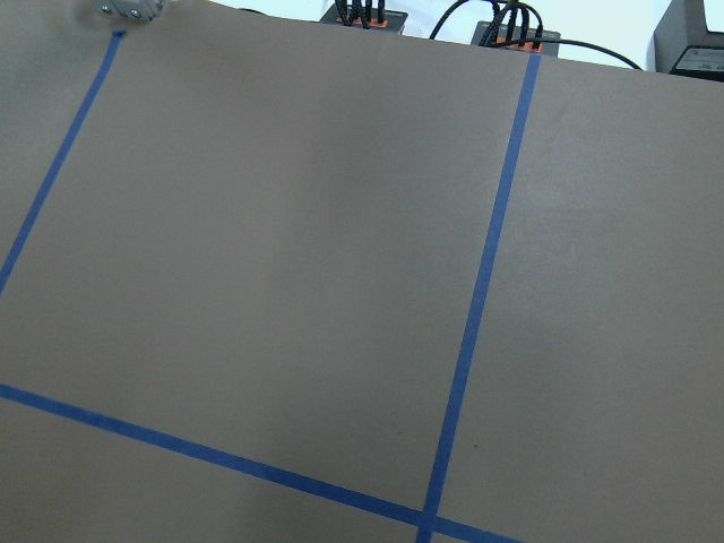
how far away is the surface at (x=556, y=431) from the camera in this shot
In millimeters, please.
372

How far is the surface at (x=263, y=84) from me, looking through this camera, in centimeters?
49.0

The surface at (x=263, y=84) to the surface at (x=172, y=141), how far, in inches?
3.9

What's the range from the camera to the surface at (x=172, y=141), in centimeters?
47.9

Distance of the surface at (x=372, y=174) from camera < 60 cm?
Yes.

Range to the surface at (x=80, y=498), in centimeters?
38.6

